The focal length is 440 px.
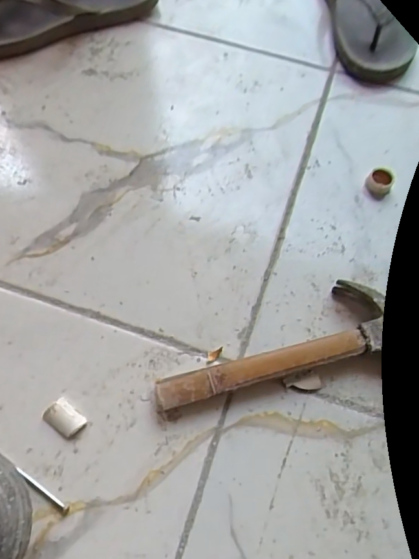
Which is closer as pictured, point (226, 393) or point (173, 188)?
point (226, 393)

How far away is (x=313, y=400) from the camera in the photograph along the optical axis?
37.6 centimetres

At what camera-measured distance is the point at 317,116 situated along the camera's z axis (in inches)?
20.21

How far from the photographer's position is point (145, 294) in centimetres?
41.5

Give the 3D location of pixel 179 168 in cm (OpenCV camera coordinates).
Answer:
(-3.2, -11.9, 47.5)

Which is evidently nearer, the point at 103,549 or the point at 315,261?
the point at 103,549

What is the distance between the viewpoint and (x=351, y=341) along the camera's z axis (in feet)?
1.236

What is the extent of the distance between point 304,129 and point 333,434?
329 mm

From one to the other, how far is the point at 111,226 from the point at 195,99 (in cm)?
19.0

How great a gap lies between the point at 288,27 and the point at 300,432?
0.509m

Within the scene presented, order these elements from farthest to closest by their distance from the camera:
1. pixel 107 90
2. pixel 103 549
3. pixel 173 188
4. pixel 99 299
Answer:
pixel 107 90 → pixel 173 188 → pixel 99 299 → pixel 103 549

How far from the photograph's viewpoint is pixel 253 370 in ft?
1.204

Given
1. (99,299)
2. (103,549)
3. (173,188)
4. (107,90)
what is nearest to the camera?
(103,549)

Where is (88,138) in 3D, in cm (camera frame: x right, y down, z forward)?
(-13.4, -15.6, 49.3)

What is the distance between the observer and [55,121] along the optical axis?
50.0 centimetres

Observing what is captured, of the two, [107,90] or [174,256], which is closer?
[174,256]

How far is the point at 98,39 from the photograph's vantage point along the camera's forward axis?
1.836 feet

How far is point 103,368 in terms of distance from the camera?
1.254 ft

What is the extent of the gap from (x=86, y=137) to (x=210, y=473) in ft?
1.207

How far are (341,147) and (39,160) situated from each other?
0.332 m

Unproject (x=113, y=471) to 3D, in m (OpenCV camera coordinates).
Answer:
(-0.075, 0.150, 0.345)

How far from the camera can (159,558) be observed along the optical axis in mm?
322

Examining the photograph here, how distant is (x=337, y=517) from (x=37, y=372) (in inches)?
10.51
